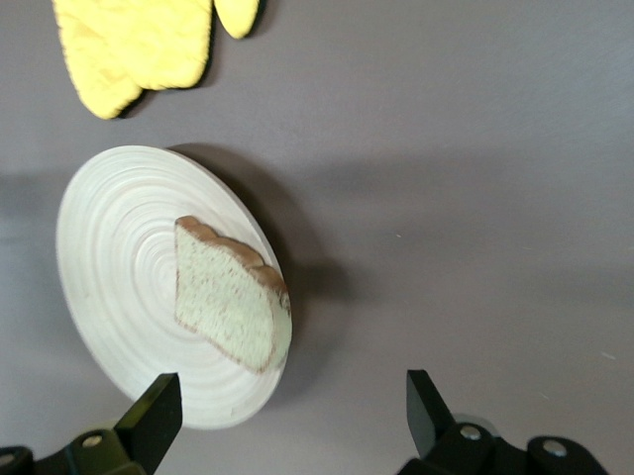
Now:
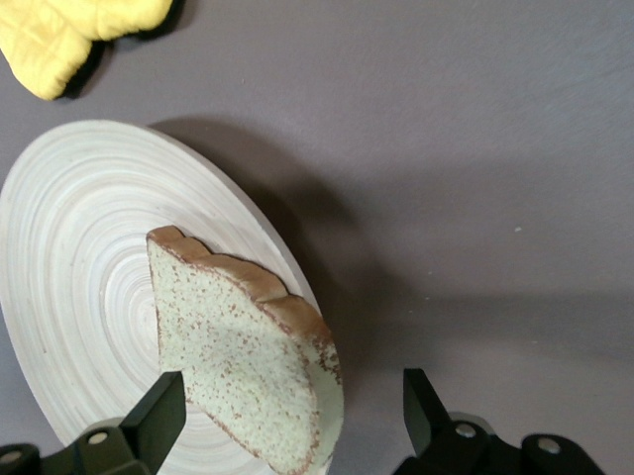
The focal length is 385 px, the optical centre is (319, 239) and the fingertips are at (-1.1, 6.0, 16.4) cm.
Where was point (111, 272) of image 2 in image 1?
[142, 242]
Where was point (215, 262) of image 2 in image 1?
[221, 242]
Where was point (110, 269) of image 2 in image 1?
[142, 240]
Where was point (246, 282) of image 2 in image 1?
[240, 255]
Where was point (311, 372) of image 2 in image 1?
[273, 309]
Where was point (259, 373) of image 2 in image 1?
[243, 310]
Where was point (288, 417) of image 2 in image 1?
[259, 335]
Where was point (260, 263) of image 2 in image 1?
[248, 245]
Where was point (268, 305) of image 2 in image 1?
[252, 269]
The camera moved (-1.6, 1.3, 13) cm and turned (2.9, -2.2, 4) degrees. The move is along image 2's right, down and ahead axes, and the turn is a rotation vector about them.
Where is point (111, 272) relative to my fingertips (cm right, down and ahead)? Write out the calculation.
Same point in image 1: (142, 242)
Lens distortion: small
Corrected for the turn = (142, 242) rotated by (-2.9, 2.2, -4) degrees = (160, 273)
Disparity in x = 160 - 111 = 49 px
Pixels from centre = 160 - 319 = -159 px
Depth = (focal length * move right - pixels from centre * move ahead) / disparity = (385 * (-1.6) - (-159) * 13) / 49 = (-616 - (-2067)) / 49 = 1451 / 49 = 29.6 cm
Right of the camera ≈ -16.2 cm
Down from the camera ≈ 2.6 cm
Offset = (right, down, depth) - fingertips = (-16.2, 2.6, 29.6) - (-1.1, 6.0, 16.4) = (-15.1, -3.4, 13.2) cm
Would the fingertips close on that exact spot? no
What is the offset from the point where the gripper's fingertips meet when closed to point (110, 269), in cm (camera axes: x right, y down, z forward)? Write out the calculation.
Same point in image 1: (142, 240)
Lens distortion: small
Corrected for the turn = (142, 240) rotated by (-2.9, 2.2, -4) degrees = (160, 271)
Disparity in x = 160 - 110 = 50 px
Pixels from centre = 160 - 319 = -159 px
Depth = (focal length * move right - pixels from centre * move ahead) / disparity = (385 * (-1.6) - (-159) * 13) / 50 = (-616 - (-2067)) / 50 = 1451 / 50 = 29.0 cm
Right of the camera ≈ -15.9 cm
Down from the camera ≈ 2.3 cm
Offset = (right, down, depth) - fingertips = (-15.9, 2.3, 29.0) - (-1.1, 6.0, 16.4) = (-14.8, -3.7, 12.6) cm
Would the fingertips close on that exact spot? no
